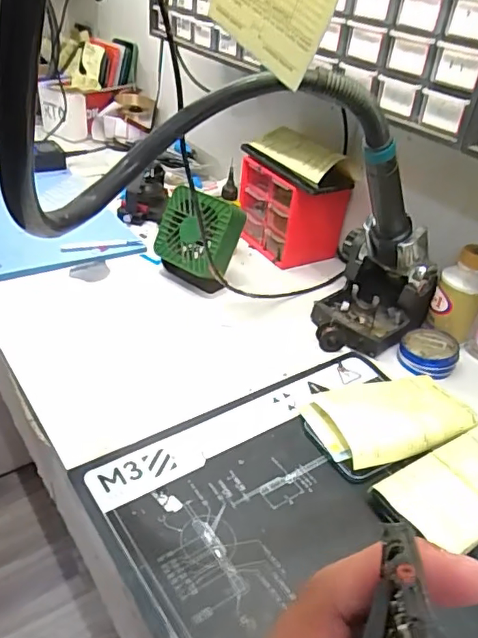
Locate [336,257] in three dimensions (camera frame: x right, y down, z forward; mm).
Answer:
(141, -88, 778)

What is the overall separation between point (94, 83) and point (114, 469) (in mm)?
826

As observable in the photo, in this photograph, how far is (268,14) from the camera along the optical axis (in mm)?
343

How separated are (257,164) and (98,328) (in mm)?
302

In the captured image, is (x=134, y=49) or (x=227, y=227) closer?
(x=227, y=227)

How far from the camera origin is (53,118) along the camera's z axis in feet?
3.287

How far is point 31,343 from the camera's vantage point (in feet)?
2.133

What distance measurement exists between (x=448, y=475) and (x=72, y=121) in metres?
0.903

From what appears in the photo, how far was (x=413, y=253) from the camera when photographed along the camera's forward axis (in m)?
0.580

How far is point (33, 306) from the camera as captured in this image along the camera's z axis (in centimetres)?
65.2

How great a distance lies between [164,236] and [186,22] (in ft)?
0.959

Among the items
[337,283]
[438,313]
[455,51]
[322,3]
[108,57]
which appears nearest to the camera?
[322,3]

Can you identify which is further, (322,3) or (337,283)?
(337,283)

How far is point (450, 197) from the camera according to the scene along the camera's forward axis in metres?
0.685

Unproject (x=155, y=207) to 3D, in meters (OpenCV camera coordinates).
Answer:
(-0.125, -0.166, 0.804)

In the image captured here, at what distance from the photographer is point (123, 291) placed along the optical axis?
2.237 feet

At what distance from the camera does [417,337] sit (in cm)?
60.9

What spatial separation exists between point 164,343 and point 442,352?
0.330m

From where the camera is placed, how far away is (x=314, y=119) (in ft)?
2.574

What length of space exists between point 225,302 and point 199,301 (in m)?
0.033

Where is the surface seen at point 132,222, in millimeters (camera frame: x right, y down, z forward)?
(-159, -143, 799)

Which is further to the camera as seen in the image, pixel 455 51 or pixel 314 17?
pixel 455 51

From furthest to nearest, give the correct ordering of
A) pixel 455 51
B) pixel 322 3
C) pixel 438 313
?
pixel 438 313 > pixel 455 51 > pixel 322 3
